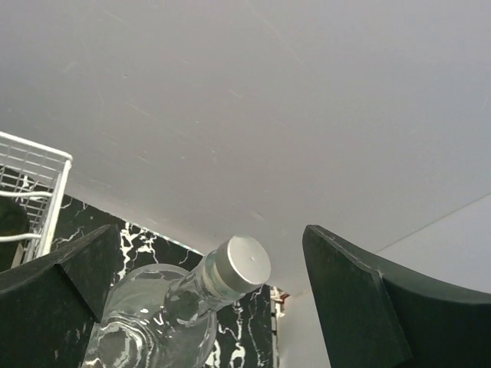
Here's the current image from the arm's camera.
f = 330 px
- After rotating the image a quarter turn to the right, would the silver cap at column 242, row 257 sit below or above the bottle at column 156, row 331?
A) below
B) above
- A)
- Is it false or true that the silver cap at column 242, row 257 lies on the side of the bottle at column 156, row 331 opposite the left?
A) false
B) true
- B)
